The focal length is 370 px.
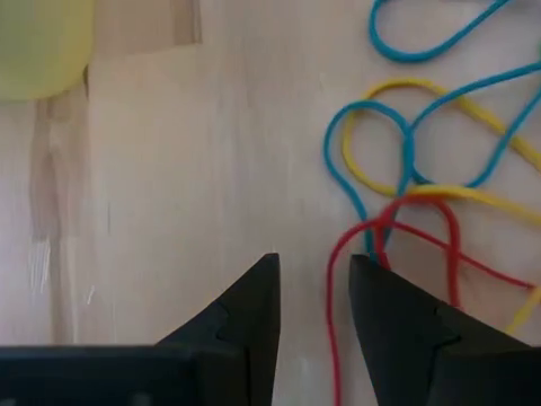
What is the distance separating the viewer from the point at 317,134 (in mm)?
121

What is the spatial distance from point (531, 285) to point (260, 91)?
10.5 centimetres

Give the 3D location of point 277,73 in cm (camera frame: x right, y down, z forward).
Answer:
(0.3, -4.4, 12.6)

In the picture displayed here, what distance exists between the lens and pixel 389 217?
0.375 feet

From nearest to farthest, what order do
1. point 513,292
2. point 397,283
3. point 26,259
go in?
point 397,283 → point 513,292 → point 26,259

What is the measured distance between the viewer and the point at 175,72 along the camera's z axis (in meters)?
0.130

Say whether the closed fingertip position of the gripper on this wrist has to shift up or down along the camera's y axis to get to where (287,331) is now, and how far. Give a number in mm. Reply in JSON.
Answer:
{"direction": "down", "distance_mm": 20}

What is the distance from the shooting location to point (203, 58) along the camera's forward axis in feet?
0.425

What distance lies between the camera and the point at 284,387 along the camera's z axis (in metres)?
0.113

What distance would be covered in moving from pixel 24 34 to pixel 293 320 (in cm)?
11.3

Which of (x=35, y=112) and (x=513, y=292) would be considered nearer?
(x=513, y=292)

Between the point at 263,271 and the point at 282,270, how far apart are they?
26mm

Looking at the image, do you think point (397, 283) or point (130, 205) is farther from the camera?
point (130, 205)

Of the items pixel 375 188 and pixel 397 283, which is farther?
pixel 375 188

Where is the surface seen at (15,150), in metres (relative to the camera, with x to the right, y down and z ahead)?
(-0.092, -0.019, 0.134)

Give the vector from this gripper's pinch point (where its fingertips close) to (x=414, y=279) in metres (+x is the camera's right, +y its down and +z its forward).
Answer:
(0.031, 0.004, 0.003)

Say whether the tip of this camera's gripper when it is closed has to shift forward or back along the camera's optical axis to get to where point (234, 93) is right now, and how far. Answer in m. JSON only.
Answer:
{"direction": "forward", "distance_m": 0.018}

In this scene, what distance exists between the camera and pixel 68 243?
0.417ft

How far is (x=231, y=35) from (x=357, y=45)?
0.044 meters

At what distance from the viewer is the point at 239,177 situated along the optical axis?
12.3cm

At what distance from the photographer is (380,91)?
121mm

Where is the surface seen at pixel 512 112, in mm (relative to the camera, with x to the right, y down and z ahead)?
(78, -29, 114)

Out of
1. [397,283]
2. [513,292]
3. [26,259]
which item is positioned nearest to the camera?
[397,283]

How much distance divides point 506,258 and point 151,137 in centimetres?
12.2

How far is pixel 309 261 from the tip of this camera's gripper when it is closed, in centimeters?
0.8

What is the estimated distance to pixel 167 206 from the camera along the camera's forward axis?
0.125 metres

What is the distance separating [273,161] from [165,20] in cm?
6.6
